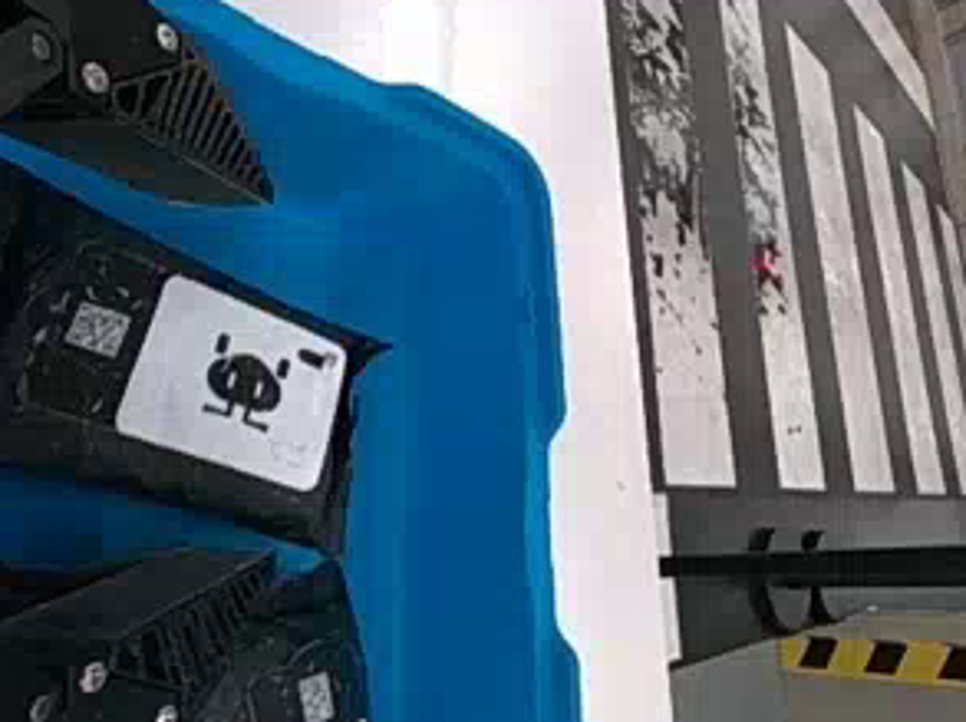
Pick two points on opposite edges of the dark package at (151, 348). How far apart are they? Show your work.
Real size ~ 7.1 cm
Edges: (117, 484), (175, 254)
Size in pixels = sqrt((175 - 117)**2 + (484 - 254)**2) = 237 px
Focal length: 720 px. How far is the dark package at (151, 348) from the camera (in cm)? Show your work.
Depth = focal length * real size / size in pixels = 720 * 7.1 / 237 = 21.6 cm
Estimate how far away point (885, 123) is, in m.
4.37
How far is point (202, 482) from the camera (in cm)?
21.9
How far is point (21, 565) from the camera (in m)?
0.20
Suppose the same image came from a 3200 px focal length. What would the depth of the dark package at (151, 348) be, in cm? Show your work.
Depth = focal length * real size / size in pixels = 3200 * 7.1 / 237 = 95.9 cm
